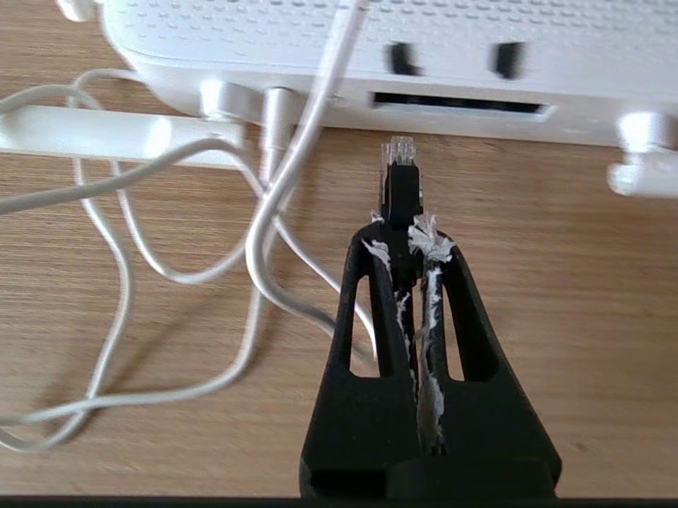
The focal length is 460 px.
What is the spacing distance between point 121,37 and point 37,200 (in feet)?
0.234

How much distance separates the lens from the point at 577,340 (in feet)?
0.512

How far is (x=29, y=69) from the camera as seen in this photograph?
0.183 meters

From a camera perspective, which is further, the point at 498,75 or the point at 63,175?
the point at 63,175

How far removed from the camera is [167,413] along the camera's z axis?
159mm

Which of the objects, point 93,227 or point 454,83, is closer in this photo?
point 454,83

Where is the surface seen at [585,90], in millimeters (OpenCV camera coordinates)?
(75, -50, 135)

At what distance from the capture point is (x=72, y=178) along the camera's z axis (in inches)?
6.91

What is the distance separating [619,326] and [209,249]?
0.489 feet

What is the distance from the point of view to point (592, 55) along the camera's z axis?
0.445ft

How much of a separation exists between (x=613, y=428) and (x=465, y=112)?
0.392ft

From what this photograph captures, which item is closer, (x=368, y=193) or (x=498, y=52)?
(x=498, y=52)

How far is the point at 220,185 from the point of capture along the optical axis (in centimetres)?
17.2

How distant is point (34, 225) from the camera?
174 mm

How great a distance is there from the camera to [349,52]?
138 millimetres

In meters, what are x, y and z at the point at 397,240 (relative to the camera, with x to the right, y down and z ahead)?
(0.015, -0.003, 0.116)

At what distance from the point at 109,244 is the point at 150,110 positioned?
0.175 ft
